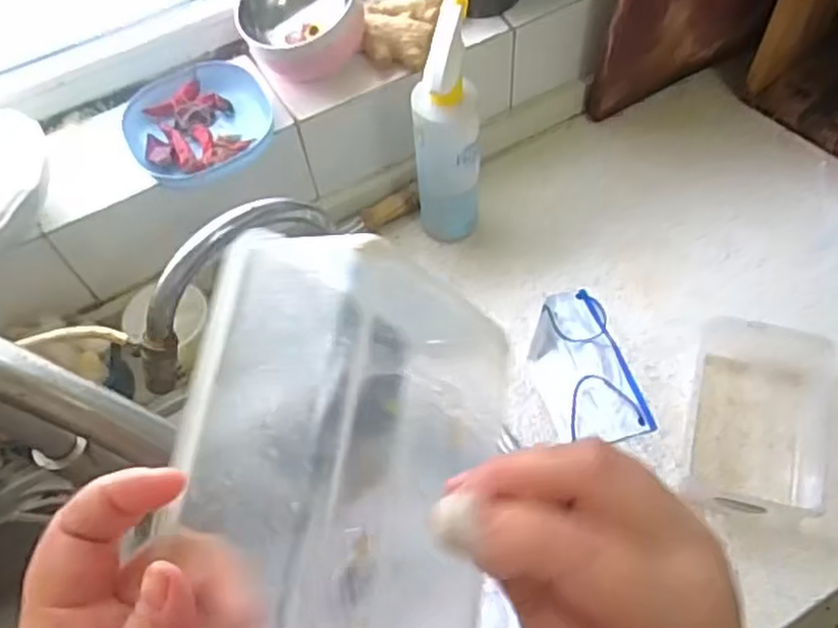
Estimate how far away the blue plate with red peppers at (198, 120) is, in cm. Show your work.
Edges: (129, 149), (266, 94)
True size ≈ 14.3 cm
Size in pixels = sqrt((266 - 129)^2 + (149 - 94)^2) = 148 px
Focal length ≈ 720 px
Depth = focal length * true size / size in pixels = 720 * 14.3 / 148 = 69.6 cm
